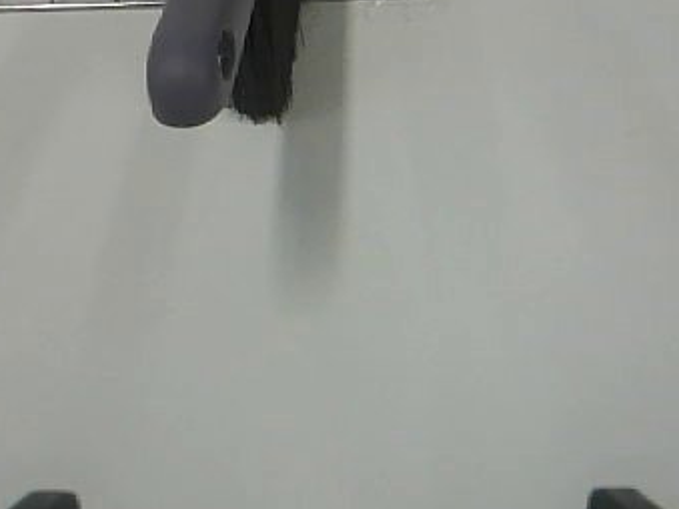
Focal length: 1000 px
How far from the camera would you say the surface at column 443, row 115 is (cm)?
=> 50.5 cm
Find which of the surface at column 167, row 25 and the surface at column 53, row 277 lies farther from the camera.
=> the surface at column 53, row 277
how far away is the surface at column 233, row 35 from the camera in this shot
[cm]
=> 35.8 cm
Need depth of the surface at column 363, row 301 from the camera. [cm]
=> 42.7 cm
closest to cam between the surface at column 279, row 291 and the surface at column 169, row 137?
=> the surface at column 279, row 291
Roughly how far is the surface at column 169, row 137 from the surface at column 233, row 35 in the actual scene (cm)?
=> 15.1 cm
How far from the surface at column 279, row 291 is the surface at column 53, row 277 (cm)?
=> 10.1 cm
